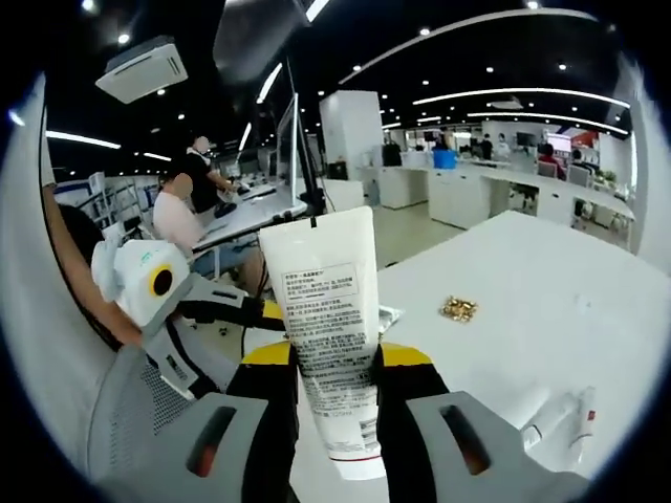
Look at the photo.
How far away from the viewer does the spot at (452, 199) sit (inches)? Roughly 99.0 in from the viewpoint.
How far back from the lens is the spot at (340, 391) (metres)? Roughly 0.102 m from the viewpoint.
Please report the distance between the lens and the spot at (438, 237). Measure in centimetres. 240.2 cm, roughly.
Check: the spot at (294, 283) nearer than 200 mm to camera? Yes
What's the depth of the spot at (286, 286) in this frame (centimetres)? The camera is 10.6 cm from the spot at (286, 286).
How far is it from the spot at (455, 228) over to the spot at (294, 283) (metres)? Straight line: 2.895 m.
